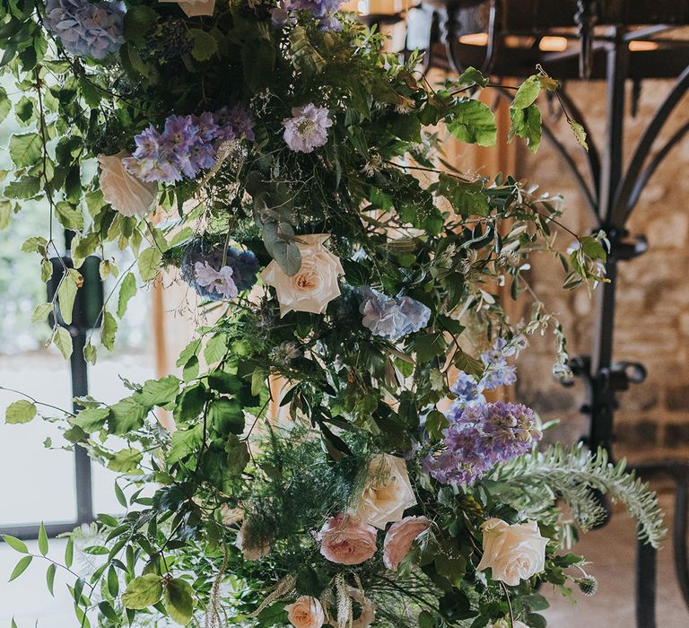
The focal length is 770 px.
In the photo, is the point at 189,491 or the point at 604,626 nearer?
the point at 189,491

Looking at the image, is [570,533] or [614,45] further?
[614,45]

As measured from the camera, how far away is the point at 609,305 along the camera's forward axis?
1690 mm

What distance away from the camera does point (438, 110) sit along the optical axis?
791mm

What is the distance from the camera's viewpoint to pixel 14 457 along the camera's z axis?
128 inches

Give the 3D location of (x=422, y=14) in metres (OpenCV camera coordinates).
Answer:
(0.14, -0.54, 1.39)

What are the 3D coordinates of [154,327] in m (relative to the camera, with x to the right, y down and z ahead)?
(-0.60, 0.04, 2.41)

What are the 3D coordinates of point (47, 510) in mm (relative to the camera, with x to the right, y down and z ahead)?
(-1224, 810, 3162)

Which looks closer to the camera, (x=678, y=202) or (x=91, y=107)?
(x=91, y=107)

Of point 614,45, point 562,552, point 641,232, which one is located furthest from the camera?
point 641,232

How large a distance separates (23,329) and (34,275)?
0.79ft

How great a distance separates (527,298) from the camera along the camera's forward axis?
3291mm

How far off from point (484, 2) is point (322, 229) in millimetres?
722

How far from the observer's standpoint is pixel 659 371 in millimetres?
3447

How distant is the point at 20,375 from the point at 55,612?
110 cm

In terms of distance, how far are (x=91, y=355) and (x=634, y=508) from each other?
81 centimetres

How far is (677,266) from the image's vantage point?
3.43 metres

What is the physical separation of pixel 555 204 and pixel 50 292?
92.8 inches

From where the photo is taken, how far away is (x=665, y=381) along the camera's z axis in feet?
11.3

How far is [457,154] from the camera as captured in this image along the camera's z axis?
2111mm

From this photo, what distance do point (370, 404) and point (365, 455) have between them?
12cm

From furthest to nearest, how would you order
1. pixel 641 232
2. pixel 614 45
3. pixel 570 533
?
pixel 641 232 → pixel 614 45 → pixel 570 533

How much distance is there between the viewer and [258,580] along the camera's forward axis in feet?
3.09
